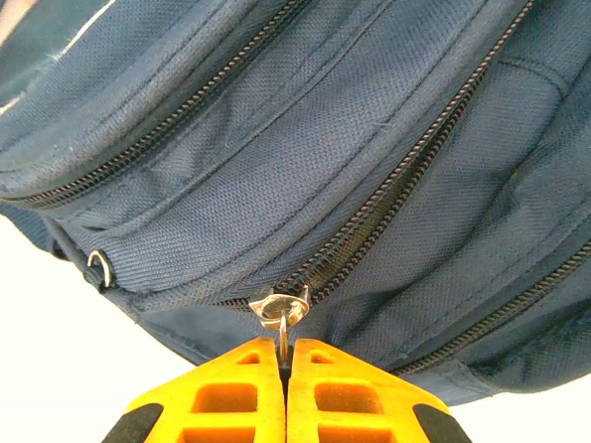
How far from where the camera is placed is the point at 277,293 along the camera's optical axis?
9.3 centimetres

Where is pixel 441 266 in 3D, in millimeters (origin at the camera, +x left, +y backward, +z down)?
(-47, -127, 15)

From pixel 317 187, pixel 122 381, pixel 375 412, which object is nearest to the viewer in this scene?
pixel 375 412

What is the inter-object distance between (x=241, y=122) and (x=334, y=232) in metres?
0.036

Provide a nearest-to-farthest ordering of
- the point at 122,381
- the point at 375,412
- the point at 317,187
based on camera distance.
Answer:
the point at 375,412 < the point at 317,187 < the point at 122,381

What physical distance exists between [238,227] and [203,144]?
0.024m

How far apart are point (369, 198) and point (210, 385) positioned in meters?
0.058

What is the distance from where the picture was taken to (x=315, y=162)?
0.306 ft

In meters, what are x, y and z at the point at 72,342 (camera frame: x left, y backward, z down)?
(0.161, -0.278, 0.087)

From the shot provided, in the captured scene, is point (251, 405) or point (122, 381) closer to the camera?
point (251, 405)

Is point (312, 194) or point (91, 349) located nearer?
point (312, 194)

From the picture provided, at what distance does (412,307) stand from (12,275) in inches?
13.33

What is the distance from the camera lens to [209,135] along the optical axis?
3.93 inches

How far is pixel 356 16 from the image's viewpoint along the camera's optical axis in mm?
98

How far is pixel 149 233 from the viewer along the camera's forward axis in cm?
10.4

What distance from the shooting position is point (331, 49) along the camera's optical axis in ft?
0.321

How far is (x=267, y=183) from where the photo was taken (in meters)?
0.095

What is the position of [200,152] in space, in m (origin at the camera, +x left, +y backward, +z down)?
(0.024, -0.100, -0.018)

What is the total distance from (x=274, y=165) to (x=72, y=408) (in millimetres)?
267

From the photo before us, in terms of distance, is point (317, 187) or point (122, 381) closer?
point (317, 187)

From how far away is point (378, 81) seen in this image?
0.309 ft

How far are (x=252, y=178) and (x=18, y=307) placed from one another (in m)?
0.313

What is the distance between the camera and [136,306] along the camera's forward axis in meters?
0.104
